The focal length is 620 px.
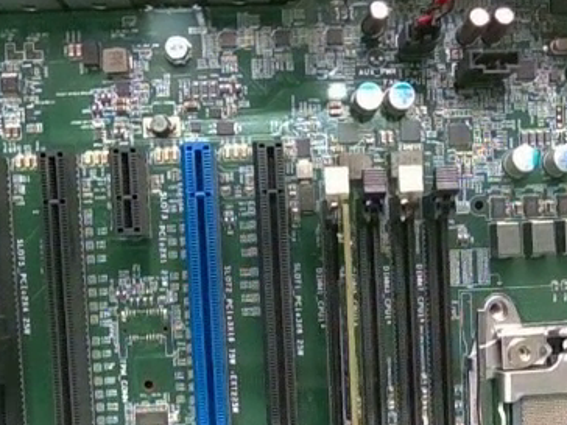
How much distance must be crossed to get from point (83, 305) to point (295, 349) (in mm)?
64

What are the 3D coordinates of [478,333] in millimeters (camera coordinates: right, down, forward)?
(60, 37, 182)

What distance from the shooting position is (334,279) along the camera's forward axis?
0.18 metres

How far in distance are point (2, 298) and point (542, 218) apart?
0.536 ft

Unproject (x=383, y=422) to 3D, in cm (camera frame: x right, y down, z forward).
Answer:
(3.0, 6.4, 17.9)

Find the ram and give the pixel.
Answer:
[352,338]

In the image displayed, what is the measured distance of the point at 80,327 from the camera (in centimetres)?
18.2

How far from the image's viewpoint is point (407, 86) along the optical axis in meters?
0.18

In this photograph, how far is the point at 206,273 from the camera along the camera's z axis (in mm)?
180

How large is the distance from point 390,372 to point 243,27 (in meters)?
0.11

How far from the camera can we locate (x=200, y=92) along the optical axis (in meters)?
0.19

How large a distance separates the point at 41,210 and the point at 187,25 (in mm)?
70

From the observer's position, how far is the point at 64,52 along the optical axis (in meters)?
0.19

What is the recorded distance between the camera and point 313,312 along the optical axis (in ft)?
0.60

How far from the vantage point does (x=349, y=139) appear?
187 millimetres
